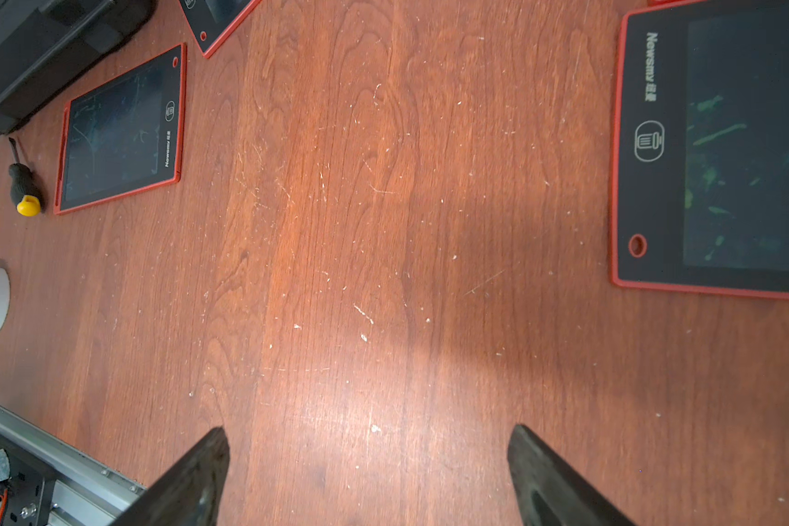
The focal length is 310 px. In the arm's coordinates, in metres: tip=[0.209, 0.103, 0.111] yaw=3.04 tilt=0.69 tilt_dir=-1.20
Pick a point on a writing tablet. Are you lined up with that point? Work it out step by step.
Writing tablet: pixel (215, 18)
Where the gripper would land if lowered straight down: (434, 382)
Gap right in the image ~ -0.203 m
Gap up in the image ~ 0.303 m
Image right, in the arm's axes = (cos(yaw), sin(yaw)) = (cos(3.04), sin(3.04)) = (-0.995, 0.101)
Image up, in the arm's axes = (-sin(yaw), cos(yaw)) = (-0.101, -0.995)
Move = gap right * image right + gap up * image up = -0.203 * (-0.995, 0.101) + 0.303 * (-0.101, -0.995) = (0.171, -0.322) m
Target = tip + move = (0.209, 0.103) + (0.171, -0.322) = (0.380, -0.219) m
Length of the move = sqrt(0.171**2 + (-0.322)**2) = 0.365 m
Lined up (within 0.02 m)? 0.365 >= 0.02, so no
